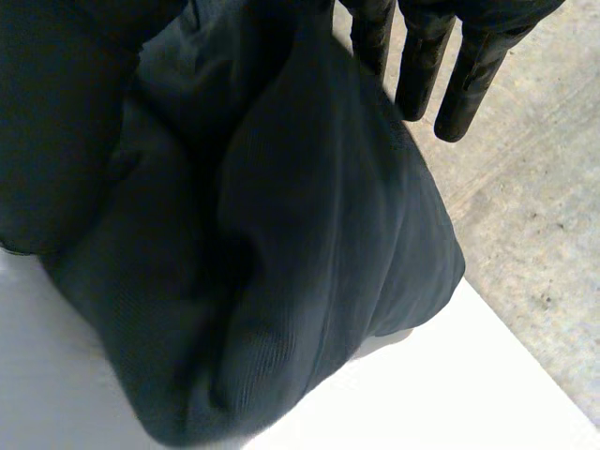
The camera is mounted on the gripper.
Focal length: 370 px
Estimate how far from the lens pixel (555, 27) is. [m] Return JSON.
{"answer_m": 0.607}
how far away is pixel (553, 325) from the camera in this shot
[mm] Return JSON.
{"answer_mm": 570}
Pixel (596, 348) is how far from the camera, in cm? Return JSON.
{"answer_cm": 54.0}
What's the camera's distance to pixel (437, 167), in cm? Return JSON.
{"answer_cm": 68.8}
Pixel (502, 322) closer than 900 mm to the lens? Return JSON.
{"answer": true}
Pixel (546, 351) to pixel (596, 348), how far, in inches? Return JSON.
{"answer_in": 2.5}
